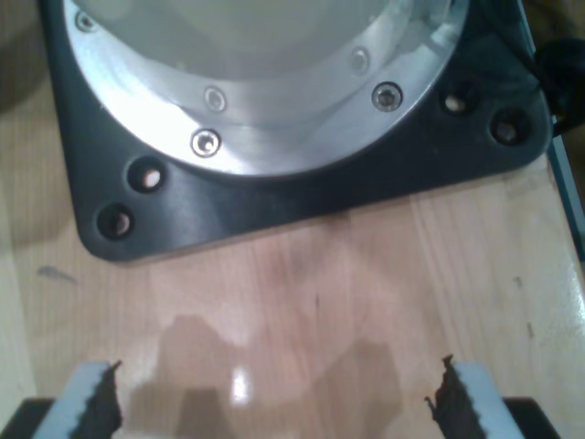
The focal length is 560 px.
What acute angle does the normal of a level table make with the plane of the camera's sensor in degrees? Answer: 84
